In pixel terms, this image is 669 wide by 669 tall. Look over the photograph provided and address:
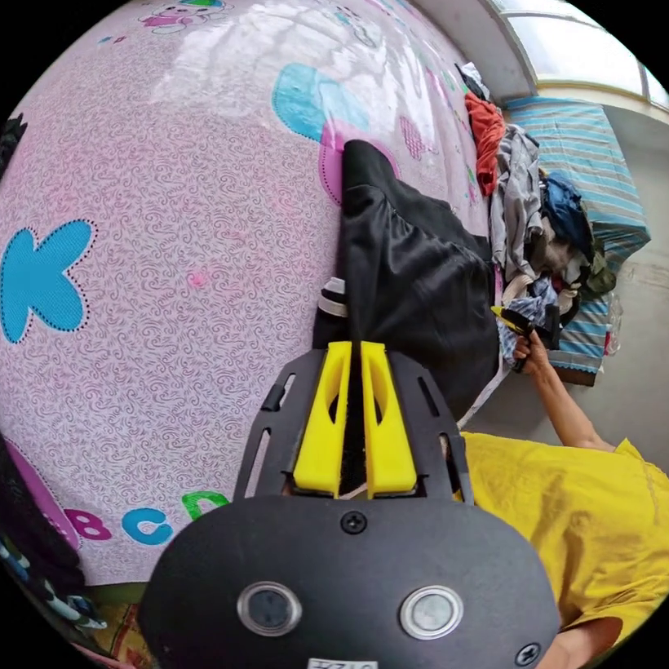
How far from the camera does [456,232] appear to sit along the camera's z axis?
0.395 meters

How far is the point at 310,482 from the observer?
0.060m

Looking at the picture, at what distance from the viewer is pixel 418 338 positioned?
0.898 ft

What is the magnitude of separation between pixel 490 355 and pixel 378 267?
46.4cm

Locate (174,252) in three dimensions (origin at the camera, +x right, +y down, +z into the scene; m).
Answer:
(-0.131, -0.069, 0.157)

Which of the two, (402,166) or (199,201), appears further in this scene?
(402,166)

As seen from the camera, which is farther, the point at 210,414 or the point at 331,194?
the point at 331,194

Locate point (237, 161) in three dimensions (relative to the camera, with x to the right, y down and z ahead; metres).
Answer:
(-0.094, -0.165, 0.174)

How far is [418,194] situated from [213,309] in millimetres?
357

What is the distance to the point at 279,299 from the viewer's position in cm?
22.1

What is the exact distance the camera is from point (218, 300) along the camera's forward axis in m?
0.186

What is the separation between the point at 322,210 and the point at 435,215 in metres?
0.227

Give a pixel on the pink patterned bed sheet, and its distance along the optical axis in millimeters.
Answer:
(180, 262), 161 millimeters

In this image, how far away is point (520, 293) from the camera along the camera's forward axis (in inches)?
36.17

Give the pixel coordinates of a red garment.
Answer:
[486,135]

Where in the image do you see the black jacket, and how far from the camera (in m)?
(416, 277), 0.264 m

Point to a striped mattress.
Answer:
(604,179)

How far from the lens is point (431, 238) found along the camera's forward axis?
295 millimetres

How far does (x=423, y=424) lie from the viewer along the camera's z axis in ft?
0.246

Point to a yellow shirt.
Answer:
(596,514)

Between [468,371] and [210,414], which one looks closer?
[210,414]

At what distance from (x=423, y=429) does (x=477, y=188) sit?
90.0cm
